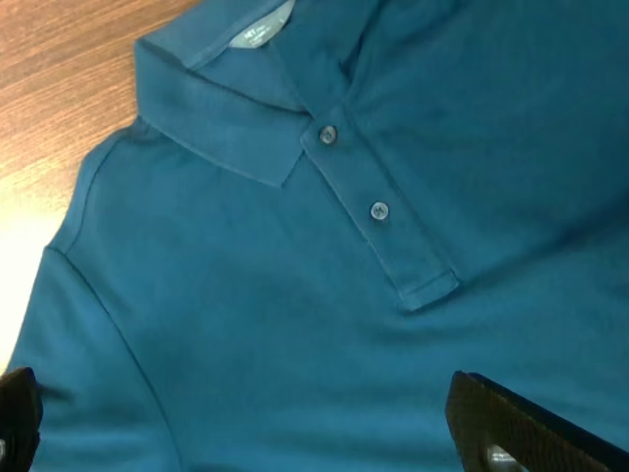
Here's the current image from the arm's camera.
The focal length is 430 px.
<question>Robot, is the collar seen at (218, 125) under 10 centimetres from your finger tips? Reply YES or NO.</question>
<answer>NO.</answer>
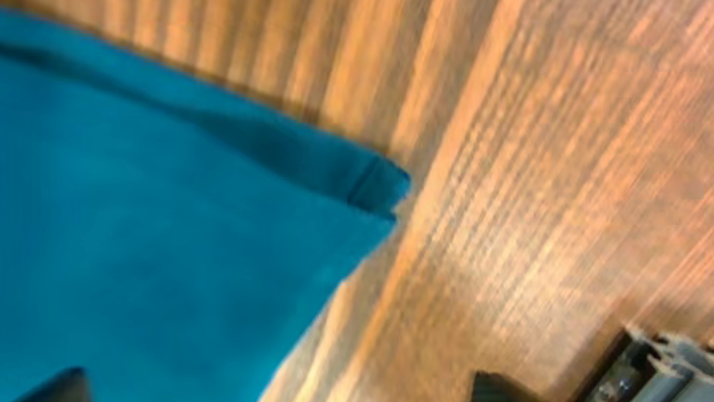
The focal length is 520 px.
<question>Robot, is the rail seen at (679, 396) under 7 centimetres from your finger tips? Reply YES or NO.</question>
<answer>NO.</answer>
